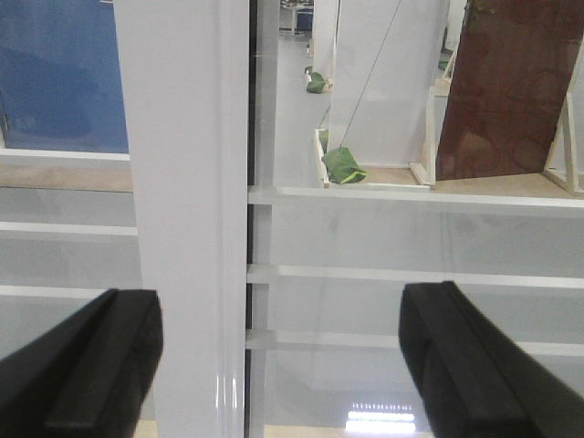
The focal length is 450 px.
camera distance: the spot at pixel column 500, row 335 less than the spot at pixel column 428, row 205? Yes
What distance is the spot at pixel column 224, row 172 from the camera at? About 32.6 centimeters
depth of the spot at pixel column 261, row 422 About 42.0 centimeters
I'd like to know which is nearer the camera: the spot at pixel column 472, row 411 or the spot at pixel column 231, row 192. The spot at pixel column 472, row 411
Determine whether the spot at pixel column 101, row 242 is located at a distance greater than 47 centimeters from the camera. No
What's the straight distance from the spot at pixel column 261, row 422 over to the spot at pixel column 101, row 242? About 22.0 centimeters
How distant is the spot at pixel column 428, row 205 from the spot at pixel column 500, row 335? About 25.7 centimeters
